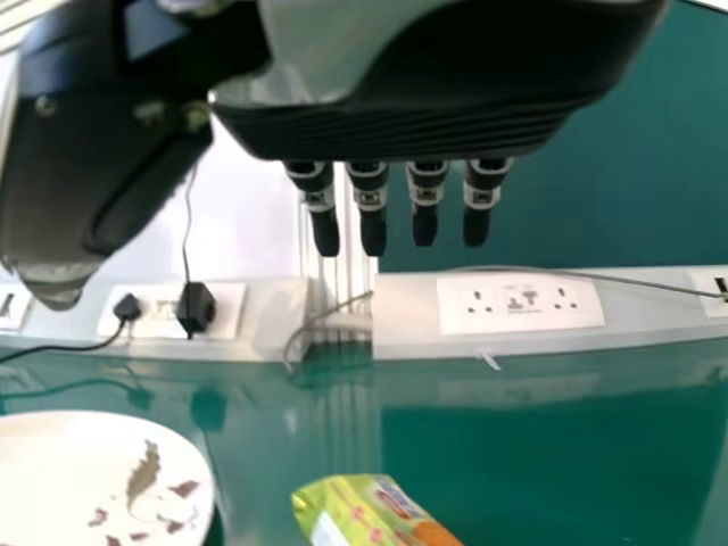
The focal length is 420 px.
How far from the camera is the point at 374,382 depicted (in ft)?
1.42

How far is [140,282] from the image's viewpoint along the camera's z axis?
56.4 cm

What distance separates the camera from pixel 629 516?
189mm

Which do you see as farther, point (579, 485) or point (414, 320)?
point (414, 320)

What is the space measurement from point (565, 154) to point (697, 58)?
298mm

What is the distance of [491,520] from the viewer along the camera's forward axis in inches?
8.21

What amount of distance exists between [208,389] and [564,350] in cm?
41.5

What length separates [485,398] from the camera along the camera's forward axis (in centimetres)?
37.8

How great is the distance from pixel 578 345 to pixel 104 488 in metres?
0.50

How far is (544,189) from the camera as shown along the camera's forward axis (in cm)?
56.5

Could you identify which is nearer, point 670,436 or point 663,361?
point 670,436

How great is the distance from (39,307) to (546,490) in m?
0.72

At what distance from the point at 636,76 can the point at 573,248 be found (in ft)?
0.92

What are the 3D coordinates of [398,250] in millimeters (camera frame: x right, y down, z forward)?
(4, -23, 585)

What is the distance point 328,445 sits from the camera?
0.31m

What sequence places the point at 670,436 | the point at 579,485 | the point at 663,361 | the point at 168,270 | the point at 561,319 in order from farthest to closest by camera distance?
the point at 168,270 > the point at 561,319 > the point at 663,361 > the point at 670,436 > the point at 579,485

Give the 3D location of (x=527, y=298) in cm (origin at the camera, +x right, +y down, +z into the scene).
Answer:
(16.7, 4.0, 52.5)

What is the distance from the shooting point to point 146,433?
0.28 meters

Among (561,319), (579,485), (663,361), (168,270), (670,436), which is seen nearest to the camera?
(579,485)

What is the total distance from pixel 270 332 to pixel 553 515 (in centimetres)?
39.7

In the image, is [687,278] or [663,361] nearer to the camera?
[663,361]

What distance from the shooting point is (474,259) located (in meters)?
0.58

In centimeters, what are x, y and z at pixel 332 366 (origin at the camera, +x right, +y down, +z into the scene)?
(-7.4, 11.7, 48.4)
